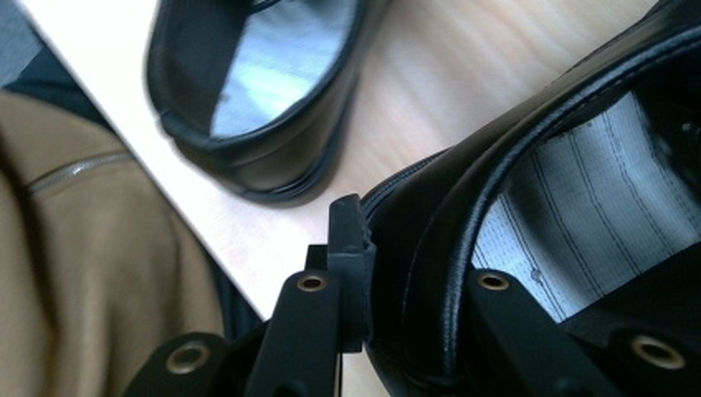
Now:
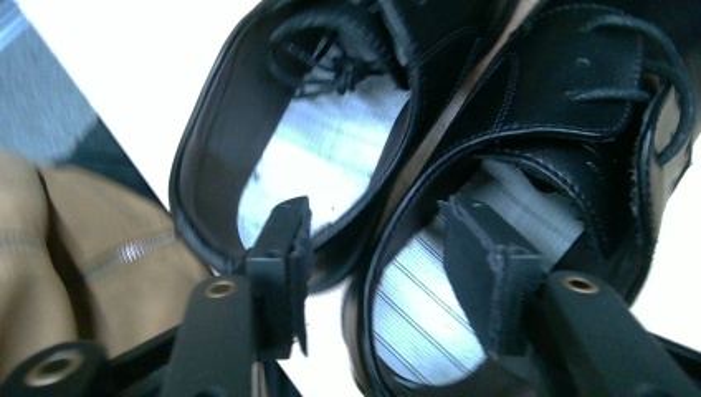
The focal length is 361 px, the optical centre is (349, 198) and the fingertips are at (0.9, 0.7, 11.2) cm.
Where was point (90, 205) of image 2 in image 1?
[35, 125]
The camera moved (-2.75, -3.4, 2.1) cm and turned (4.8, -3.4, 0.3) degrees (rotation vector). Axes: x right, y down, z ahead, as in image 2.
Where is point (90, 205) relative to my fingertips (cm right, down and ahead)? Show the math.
Match in image 1: (35, 125)
Lens distortion: small
Without the rotation = (35, 125) rotated by (-4.8, 3.4, -0.3) degrees = (74, 160)
Parallax in y = 160 - 205 = -45 px
Pixels from centre = 160 - 198 = -38 px
Depth = (focal length * move down - pixels from centre * move ahead) / parallax = (361 * (-3.4) - (-38) * 2.1) / (-45) = (-1227.4 - (-79.8)) / (-45) = -1147.6 / (-45) = 25.5 cm
Right of the camera ≈ -18.5 cm
Down from the camera ≈ 0.6 cm
Offset = (right, down, depth) - fingertips = (-18.5, 0.6, 25.5) - (0.9, 0.7, 11.2) = (-19.4, -0.1, 14.3) cm
Between the fingers? no
